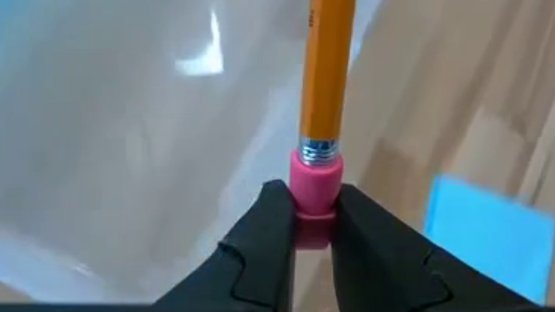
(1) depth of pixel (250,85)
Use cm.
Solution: 22.0 centimeters
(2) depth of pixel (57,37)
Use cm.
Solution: 19.6 centimeters
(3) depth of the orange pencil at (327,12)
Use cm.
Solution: 8.5 centimeters
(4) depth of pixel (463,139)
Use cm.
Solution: 25.7 centimeters
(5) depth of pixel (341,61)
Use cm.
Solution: 9.0 centimeters
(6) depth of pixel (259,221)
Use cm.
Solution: 8.4 centimeters
